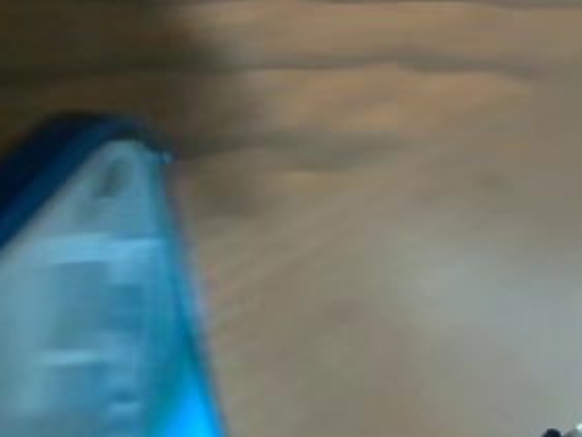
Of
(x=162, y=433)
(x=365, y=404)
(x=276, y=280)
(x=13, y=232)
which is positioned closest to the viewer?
(x=13, y=232)

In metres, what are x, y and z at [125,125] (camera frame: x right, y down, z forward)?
(-0.028, -0.016, 0.112)

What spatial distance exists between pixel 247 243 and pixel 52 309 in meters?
0.05

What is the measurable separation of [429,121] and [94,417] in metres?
0.11

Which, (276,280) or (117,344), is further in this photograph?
(276,280)

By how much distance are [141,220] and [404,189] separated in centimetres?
7.9

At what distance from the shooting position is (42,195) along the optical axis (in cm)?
9.8

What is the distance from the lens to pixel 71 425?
10.5 centimetres

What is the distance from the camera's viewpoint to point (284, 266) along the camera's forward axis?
146mm

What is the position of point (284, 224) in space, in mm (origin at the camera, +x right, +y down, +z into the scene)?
(-2, 1, 144)

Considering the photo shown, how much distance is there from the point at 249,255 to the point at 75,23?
0.06 meters

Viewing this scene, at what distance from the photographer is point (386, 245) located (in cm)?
17.1

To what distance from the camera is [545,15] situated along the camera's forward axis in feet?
0.68

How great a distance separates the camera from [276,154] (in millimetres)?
138

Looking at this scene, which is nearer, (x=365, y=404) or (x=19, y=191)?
(x=19, y=191)

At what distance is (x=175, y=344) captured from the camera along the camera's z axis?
12.4cm

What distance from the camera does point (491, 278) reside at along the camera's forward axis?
21.3 centimetres

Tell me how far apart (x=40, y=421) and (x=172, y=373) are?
2.9 cm

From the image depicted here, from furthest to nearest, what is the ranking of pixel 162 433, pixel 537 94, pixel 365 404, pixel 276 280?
pixel 537 94, pixel 365 404, pixel 276 280, pixel 162 433

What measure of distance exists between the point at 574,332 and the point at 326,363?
0.15 m

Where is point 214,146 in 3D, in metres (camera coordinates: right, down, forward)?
(-0.015, -0.014, 0.126)

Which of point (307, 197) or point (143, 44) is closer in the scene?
point (143, 44)

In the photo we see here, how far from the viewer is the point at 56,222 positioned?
3.91 inches
